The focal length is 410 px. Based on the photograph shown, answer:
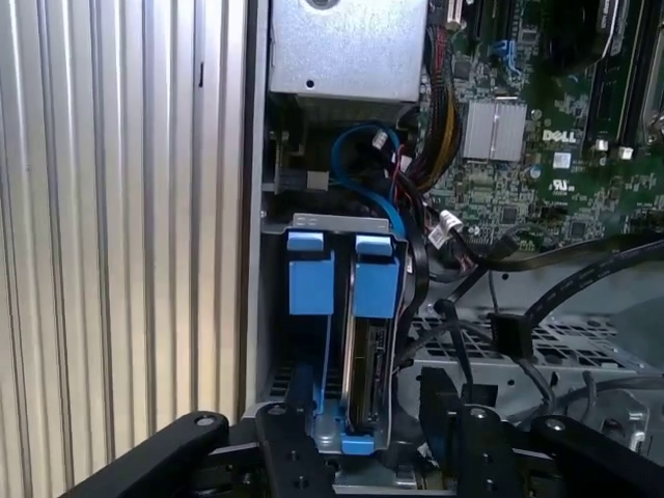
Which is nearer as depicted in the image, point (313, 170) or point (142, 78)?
point (313, 170)

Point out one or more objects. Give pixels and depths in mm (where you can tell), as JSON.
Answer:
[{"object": "disk", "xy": [366, 364], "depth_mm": 207}, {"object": "blue cable", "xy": [338, 158]}]

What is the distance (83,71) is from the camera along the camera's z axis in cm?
31.7

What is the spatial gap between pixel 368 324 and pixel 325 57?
12.2 centimetres

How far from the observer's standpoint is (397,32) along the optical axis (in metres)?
0.164

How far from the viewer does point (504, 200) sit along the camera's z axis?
321 mm

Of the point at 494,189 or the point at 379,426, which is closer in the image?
the point at 379,426

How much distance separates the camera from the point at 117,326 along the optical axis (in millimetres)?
353

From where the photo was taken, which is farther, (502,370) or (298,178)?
(502,370)

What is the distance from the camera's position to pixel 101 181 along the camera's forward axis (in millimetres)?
332

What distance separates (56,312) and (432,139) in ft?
1.109

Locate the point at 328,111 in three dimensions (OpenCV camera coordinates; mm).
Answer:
(-2, -69, 199)

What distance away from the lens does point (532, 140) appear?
0.313 meters

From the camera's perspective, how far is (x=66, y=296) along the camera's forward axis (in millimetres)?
347

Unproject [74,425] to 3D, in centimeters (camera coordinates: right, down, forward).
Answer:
(-23.5, 15.7, 36.9)

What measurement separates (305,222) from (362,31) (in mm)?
82

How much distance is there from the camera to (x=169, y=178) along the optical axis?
334mm

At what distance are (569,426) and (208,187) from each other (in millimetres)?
300
